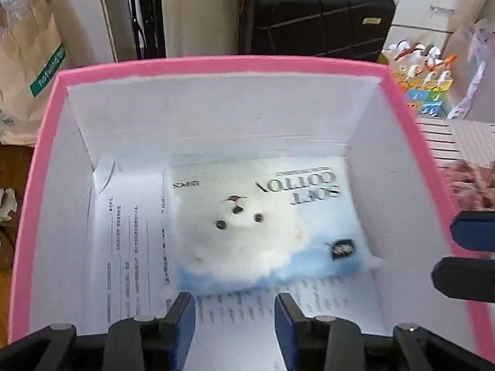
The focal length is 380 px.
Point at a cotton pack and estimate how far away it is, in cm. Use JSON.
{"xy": [261, 222], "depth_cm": 25.8}
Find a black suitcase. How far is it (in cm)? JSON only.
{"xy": [335, 19], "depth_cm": 75.2}
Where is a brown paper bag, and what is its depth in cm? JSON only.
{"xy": [6, 88], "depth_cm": 76.1}
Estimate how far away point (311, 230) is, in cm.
25.4
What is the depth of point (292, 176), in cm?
27.6
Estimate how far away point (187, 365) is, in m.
0.227
